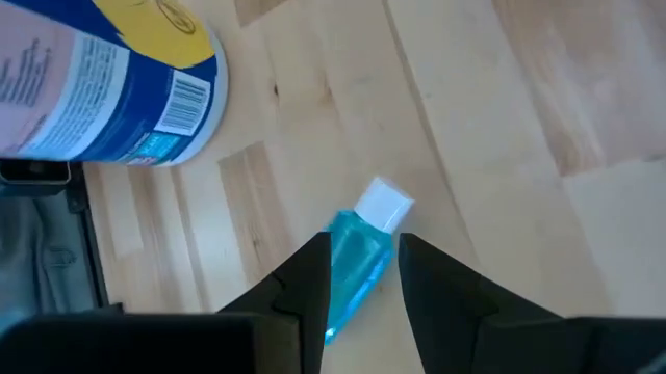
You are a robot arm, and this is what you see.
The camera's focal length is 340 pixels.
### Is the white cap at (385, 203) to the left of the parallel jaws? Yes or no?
No.

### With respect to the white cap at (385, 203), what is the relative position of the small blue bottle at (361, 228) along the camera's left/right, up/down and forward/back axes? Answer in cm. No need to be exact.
Left: 1 cm, down: 1 cm, forward: 0 cm.

